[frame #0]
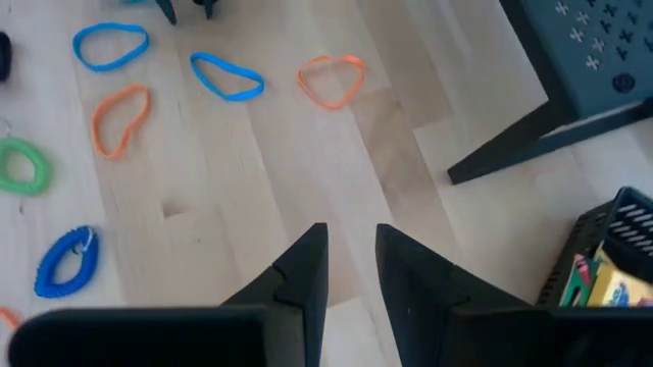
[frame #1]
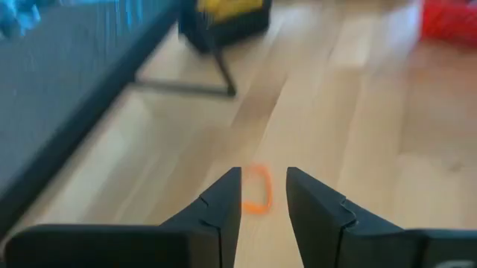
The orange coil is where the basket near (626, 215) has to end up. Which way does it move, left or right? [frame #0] left
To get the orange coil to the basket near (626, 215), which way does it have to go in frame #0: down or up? down
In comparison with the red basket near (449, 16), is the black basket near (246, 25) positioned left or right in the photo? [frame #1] left
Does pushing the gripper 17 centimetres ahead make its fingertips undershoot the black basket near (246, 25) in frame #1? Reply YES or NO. YES
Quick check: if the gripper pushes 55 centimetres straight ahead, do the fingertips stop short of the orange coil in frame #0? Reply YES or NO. NO
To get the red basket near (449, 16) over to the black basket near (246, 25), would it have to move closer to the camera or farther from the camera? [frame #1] farther
